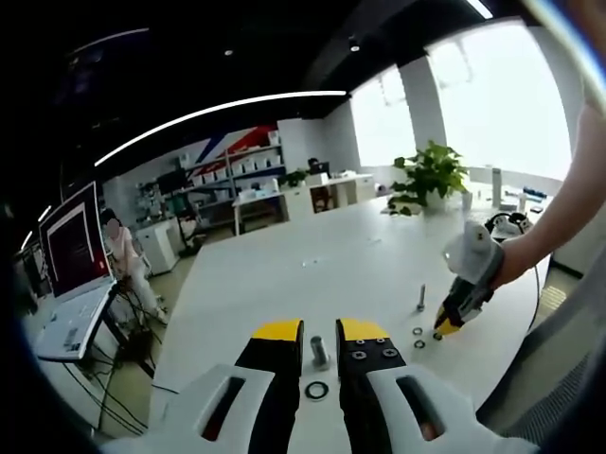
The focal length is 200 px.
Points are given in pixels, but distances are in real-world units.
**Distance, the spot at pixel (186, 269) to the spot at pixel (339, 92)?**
About 4.59 m

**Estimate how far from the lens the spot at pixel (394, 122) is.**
About 2.97 m

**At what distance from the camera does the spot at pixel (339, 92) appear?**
About 3.58 m

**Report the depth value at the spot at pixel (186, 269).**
About 2.80 m

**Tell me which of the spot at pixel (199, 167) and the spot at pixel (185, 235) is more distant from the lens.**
The spot at pixel (199, 167)

